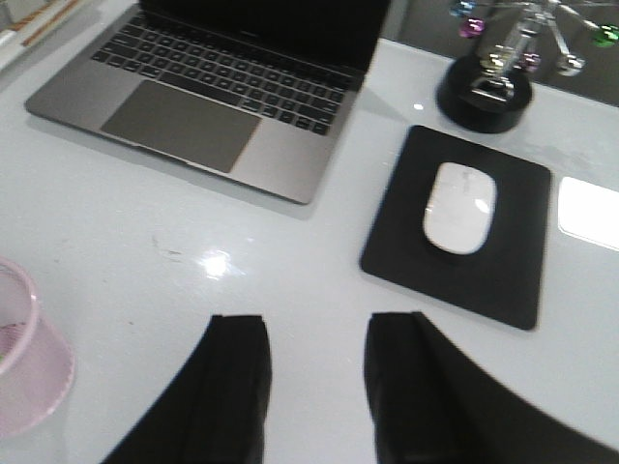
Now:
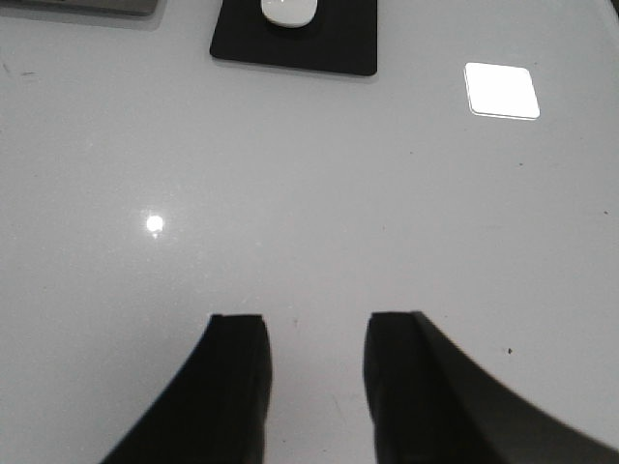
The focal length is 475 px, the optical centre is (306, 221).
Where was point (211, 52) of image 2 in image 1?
[361, 264]
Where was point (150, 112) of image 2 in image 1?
[288, 329]
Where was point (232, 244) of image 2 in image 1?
out of view
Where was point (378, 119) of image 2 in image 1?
[535, 398]
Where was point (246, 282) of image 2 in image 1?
out of view
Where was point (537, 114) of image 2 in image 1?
out of view
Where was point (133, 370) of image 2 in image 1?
out of view
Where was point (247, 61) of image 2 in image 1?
[397, 283]
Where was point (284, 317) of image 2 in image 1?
out of view
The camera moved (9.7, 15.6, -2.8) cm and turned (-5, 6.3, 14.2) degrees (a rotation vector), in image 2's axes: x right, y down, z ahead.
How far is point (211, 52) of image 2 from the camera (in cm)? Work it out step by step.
Same point in image 1: (361, 264)
Lens distortion: small
Corrected for the turn = (361, 264) rotated by (5, -6.3, -14.2) degrees = (313, 214)
Parallax in y = 214 - 52 = 162 px
Pixels from centre = 214 - 221 = -7 px
Depth = (focal length · move down - pixels from centre · move ahead) / parallax = (475 · 15.6 - (-7) · (-2.8)) / 162 = (7410 - 19.6) / 162 = 7390.4 / 162 = 45.6 cm
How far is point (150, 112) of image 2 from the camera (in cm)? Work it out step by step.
Same point in image 1: (288, 329)
Lens distortion: small
Corrected for the turn = (288, 329) rotated by (5, -6.3, -14.2) degrees = (258, 295)
Parallax in y = 295 - 112 = 183 px
Pixels from centre = 295 - 221 = 74 px
Depth = (focal length · move down - pixels from centre · move ahead) / parallax = (475 · 15.6 - 74 · (-2.8)) / 183 = (7410 - (-207.2)) / 183 = 7617.2 / 183 = 41.6 cm
